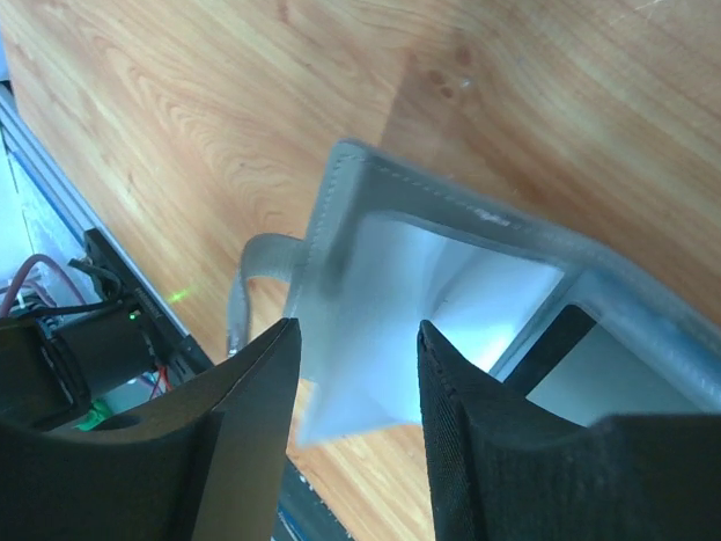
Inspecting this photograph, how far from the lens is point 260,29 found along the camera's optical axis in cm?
19.2

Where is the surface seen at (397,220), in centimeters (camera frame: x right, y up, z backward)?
(1.0, 1.3, -13.3)

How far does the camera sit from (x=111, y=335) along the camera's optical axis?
37.9 cm

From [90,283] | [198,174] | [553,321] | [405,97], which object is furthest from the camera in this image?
[90,283]

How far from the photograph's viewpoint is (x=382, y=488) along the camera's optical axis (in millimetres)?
261

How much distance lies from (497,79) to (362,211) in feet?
0.169

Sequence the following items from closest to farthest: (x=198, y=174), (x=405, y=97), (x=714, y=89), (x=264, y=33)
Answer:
(x=714, y=89) < (x=405, y=97) < (x=264, y=33) < (x=198, y=174)

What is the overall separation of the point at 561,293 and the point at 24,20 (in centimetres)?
43.1

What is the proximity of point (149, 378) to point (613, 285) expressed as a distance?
40.9cm

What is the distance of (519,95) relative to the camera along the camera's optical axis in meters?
0.130

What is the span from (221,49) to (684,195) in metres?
0.187

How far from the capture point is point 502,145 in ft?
0.457

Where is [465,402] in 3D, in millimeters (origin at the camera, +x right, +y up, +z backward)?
(18, -22, -83)

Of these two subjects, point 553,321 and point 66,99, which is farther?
point 66,99

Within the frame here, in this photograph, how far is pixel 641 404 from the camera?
0.123 m

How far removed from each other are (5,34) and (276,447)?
471mm

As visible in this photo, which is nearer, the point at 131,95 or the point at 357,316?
the point at 357,316

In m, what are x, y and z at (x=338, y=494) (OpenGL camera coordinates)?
(-0.013, -0.135, -0.301)

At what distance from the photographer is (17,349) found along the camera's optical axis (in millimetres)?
333

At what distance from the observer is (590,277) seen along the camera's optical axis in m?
0.127

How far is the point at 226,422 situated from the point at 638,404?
0.337 ft

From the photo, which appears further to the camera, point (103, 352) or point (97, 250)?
point (97, 250)

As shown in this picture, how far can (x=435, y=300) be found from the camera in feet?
0.501
